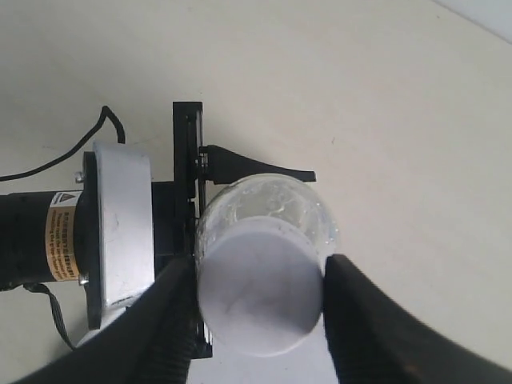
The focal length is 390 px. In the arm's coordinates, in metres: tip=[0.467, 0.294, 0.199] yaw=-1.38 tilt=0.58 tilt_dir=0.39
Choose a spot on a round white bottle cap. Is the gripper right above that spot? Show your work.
Round white bottle cap: pixel (260, 275)
Spot straight below the gripper: (260, 285)
Gap right in the image: about 0.002 m
Gap up in the image: about 0.004 m
Image right, in the arm's axes = (cos(yaw), sin(yaw)) = (cos(-1.38), sin(-1.38)) = (0.190, -0.982)
Image up, in the arm's axes = (-sin(yaw), cos(yaw)) = (0.982, 0.190)
Move = gap right * image right + gap up * image up = 0.002 * (0.190, -0.982) + 0.004 * (0.982, 0.190) = (0.004, -0.001) m
Target = tip + move = (0.467, 0.294) + (0.004, -0.001) = (0.471, 0.293) m
Distance to move = sqrt(0.004^2 + (-0.001)^2) = 0.004 m
Lined up (within 0.02 m)? 0.004 < 0.02, so yes
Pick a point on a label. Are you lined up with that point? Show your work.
Label: pixel (61, 259)
Spot straight below the gripper: (260, 285)
Gap right in the image: about -0.123 m
Gap up in the image: about 0.005 m
Image right, in the arm's axes = (cos(yaw), sin(yaw)) = (cos(-1.38), sin(-1.38)) = (0.190, -0.982)
Image up, in the arm's axes = (-sin(yaw), cos(yaw)) = (0.982, 0.190)
Move = gap right * image right + gap up * image up = -0.123 * (0.190, -0.982) + 0.005 * (0.982, 0.190) = (-0.018, 0.122) m
Target = tip + move = (0.467, 0.294) + (-0.018, 0.122) = (0.449, 0.416) m
Distance to move = sqrt((-0.018)^2 + 0.122^2) = 0.123 m
Lined up (within 0.02 m)? 0.123 >= 0.02, so no
